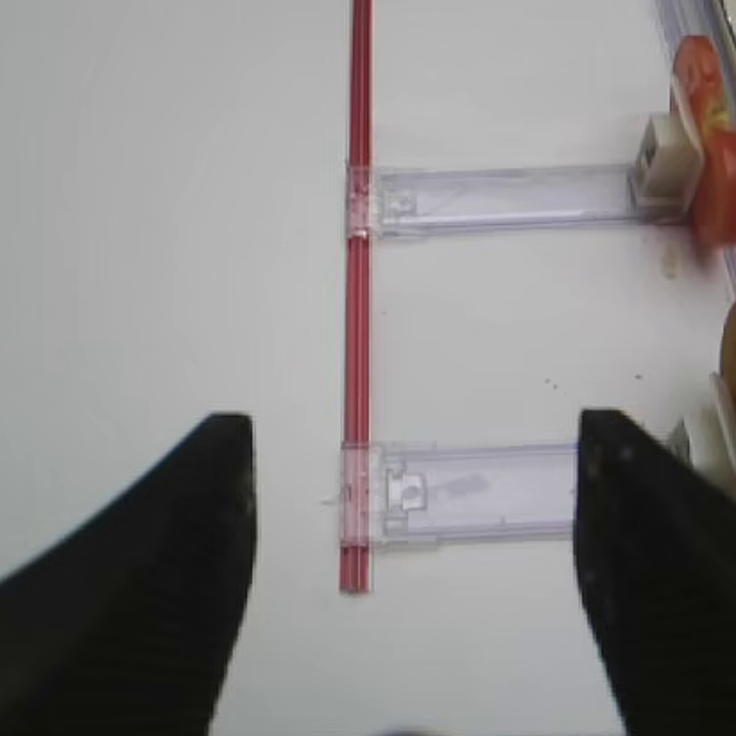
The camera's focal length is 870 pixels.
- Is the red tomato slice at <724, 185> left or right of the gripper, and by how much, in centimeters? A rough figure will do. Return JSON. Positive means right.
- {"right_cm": 12}
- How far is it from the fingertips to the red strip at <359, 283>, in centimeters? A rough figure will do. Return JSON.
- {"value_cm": 27}
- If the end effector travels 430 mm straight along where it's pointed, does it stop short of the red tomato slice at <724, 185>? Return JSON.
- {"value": false}
